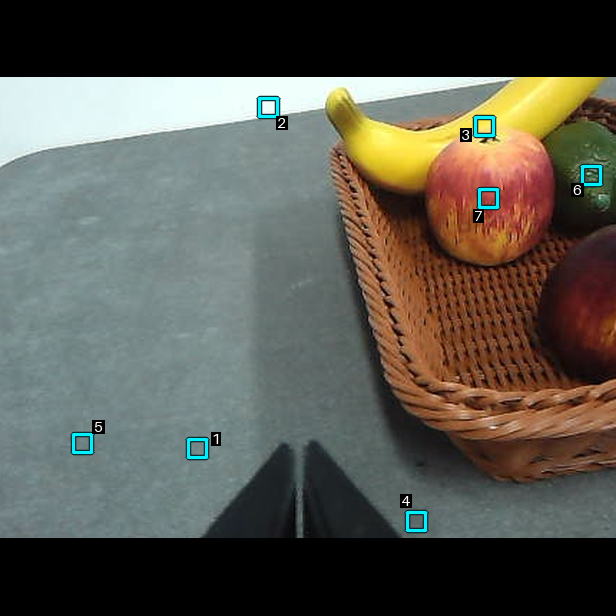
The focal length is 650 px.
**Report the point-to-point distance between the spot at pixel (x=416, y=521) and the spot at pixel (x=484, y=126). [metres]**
0.257

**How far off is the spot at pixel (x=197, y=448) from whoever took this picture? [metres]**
0.298

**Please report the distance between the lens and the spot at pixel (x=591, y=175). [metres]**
0.364

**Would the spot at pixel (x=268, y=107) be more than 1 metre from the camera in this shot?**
No.

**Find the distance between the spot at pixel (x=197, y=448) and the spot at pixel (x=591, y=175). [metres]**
0.258

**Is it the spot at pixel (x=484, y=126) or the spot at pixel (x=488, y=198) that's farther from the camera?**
spot at pixel (x=484, y=126)

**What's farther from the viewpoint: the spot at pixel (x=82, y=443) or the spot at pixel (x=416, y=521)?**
spot at pixel (x=82, y=443)

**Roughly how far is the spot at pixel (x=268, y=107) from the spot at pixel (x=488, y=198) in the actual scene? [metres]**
0.418

